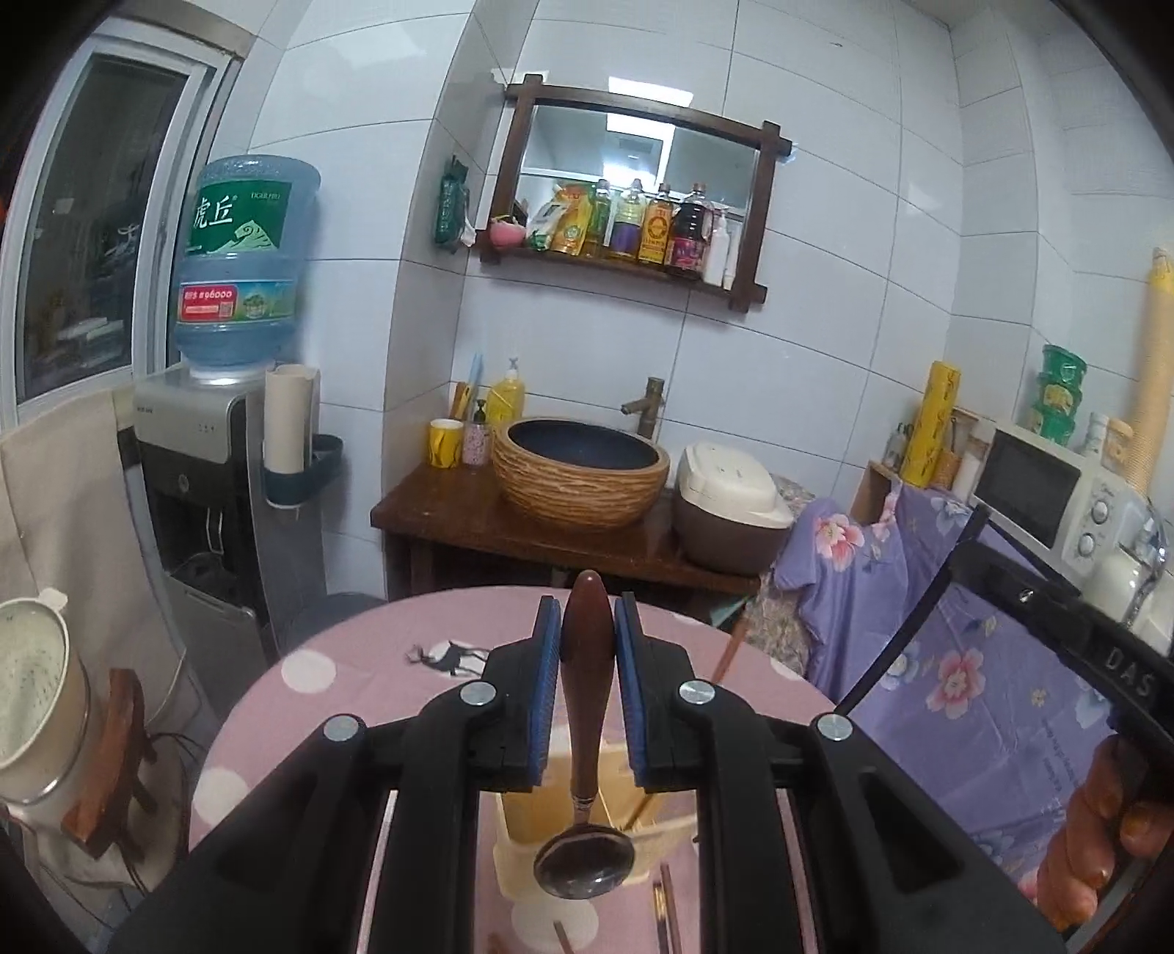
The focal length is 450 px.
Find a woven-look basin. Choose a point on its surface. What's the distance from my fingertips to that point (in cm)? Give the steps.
Where the fingertips would meet: at (587, 610), depth ≈ 13.1 cm
Woven-look basin: at (569, 472), depth ≈ 81.0 cm
Ahead = object depth − fingertip depth = 81.0 − 13.1 = 67.9 cm
Right of the fingertips ≈ -3.4 cm
Down from the fingertips ≈ -7.2 cm
Straight-line distance = √(ahead² + right² + down²) = √(67.9² + (-3.4)² + (-7.2)²) = 68.4 cm
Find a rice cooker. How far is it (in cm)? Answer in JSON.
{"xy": [731, 518], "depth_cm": 76.8}
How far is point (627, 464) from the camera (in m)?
1.051
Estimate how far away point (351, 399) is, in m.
0.800
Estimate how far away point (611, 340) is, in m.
1.135
